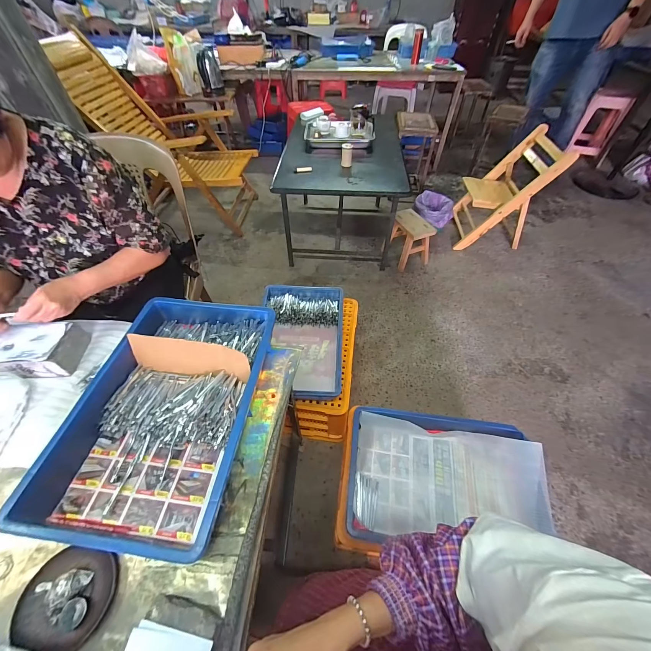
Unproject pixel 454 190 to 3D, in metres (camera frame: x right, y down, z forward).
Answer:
(0.898, -0.938, 1.996)

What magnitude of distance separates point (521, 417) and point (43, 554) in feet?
4.27

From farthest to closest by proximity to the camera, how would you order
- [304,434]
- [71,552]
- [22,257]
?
[304,434] > [22,257] > [71,552]

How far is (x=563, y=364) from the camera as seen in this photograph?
1.18 meters

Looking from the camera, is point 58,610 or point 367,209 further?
point 367,209

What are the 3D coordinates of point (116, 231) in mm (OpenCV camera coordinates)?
(-473, -212, 648)

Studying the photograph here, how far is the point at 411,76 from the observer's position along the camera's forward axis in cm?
174.4

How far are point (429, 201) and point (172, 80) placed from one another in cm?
173.8

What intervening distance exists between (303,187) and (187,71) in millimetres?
1328

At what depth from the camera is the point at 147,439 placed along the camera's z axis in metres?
0.51

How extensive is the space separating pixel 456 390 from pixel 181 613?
103.9 centimetres

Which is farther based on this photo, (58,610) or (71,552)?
(71,552)

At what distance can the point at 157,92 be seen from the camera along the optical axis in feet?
5.76

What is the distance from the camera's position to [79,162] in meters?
0.56

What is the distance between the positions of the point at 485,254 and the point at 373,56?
1675 mm

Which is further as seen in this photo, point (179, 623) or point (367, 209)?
point (367, 209)

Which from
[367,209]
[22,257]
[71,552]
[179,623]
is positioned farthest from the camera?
[367,209]

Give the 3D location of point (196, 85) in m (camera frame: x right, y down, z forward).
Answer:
(-0.798, -1.484, 1.774)

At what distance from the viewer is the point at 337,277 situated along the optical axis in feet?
4.95

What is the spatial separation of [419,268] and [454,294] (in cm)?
23.6

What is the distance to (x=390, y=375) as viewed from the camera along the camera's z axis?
1.17 m

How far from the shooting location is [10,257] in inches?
24.68

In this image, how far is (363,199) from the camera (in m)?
1.91
